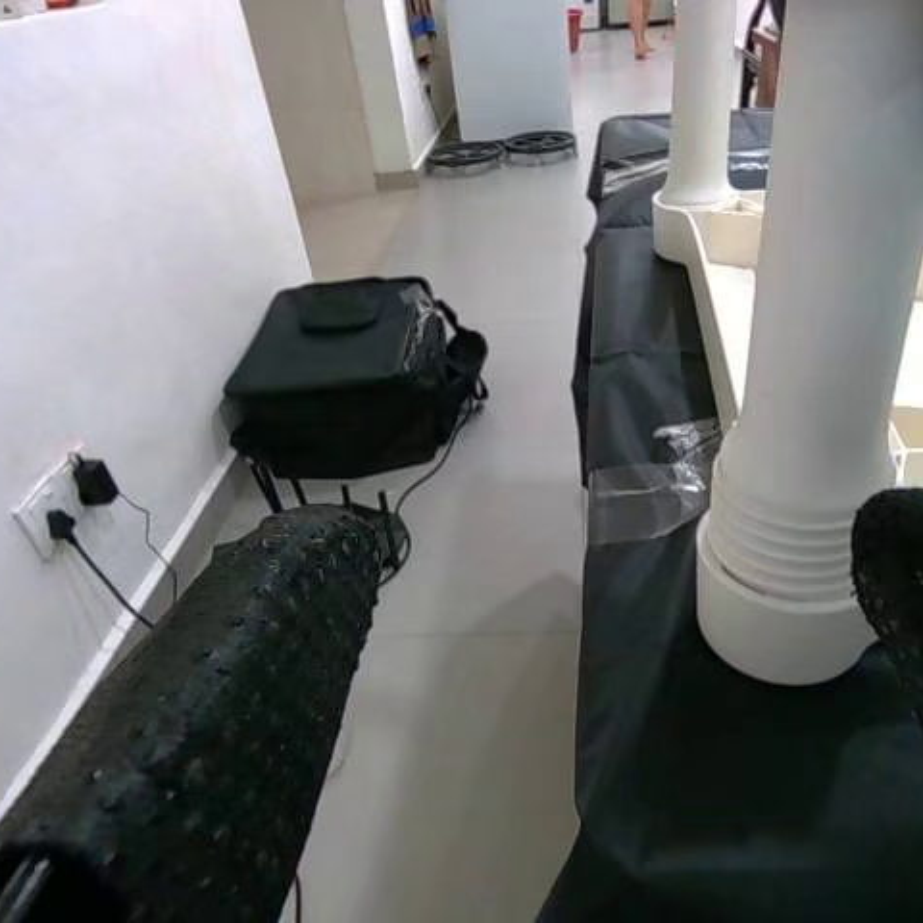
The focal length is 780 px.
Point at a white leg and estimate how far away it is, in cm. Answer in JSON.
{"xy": [868, 68], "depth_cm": 15.6}
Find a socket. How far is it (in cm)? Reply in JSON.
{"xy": [54, 491], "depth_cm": 93.2}
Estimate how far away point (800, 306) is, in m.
0.187
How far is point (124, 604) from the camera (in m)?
1.059
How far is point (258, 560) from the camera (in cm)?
8.1
